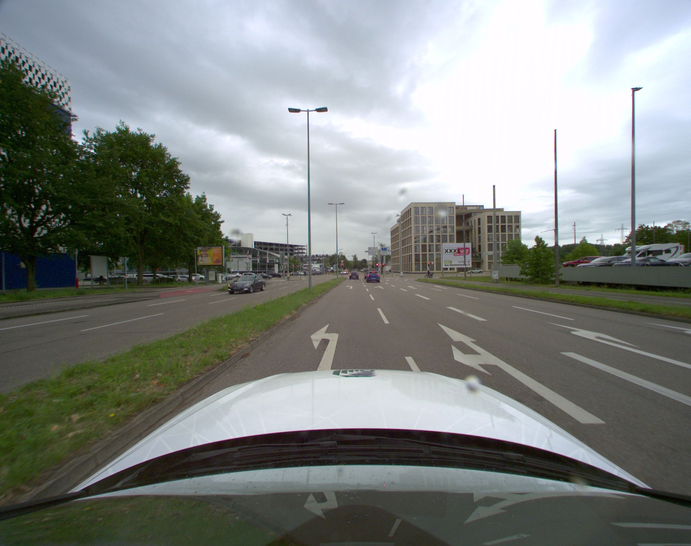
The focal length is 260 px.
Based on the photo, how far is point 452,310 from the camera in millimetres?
9698

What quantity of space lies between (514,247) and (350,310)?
52.3 meters

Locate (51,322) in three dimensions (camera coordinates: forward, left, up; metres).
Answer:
(9.20, 10.64, -1.79)

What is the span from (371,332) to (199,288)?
28747 millimetres

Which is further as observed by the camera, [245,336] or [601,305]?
[601,305]

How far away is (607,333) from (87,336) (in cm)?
1263

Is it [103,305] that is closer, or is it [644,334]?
[644,334]

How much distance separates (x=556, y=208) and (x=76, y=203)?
36.3 metres

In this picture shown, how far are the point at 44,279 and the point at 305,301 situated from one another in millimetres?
43220

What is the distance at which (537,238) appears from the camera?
21881 millimetres

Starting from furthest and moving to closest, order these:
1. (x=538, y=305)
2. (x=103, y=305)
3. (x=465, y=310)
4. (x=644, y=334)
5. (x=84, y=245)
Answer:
(x=84, y=245) > (x=103, y=305) > (x=538, y=305) > (x=465, y=310) > (x=644, y=334)

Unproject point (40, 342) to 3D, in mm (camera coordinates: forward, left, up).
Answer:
(5931, 7106, -1607)

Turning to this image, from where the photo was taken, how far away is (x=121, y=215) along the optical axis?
25162mm

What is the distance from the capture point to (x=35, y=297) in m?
16.8

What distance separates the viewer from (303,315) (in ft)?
29.3

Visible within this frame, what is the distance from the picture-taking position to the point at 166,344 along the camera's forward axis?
4.83 m

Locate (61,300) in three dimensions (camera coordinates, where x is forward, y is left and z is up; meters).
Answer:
(17.26, 19.25, -1.91)

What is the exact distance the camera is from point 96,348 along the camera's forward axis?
17.0ft

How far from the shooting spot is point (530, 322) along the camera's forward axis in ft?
24.2

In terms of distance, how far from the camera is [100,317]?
32.8ft

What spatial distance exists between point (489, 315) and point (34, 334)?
13243mm

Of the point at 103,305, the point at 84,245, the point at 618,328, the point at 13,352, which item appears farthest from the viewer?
the point at 84,245

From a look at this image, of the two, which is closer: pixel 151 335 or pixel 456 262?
pixel 151 335
